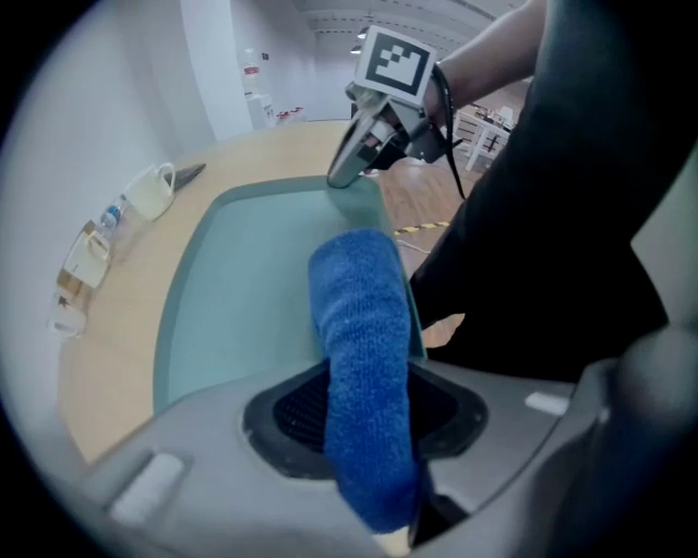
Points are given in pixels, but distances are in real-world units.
* **dist point (309, 253) to point (436, 343):** 93.5 cm
* **point (436, 343) depth value:** 83.2 cm
* **lens-to-point (219, 191) distance:** 22.2 cm
* **viewer distance to point (298, 133):** 35.5 cm
* **excess range of point (247, 187) relative to point (309, 346):** 8.1 cm
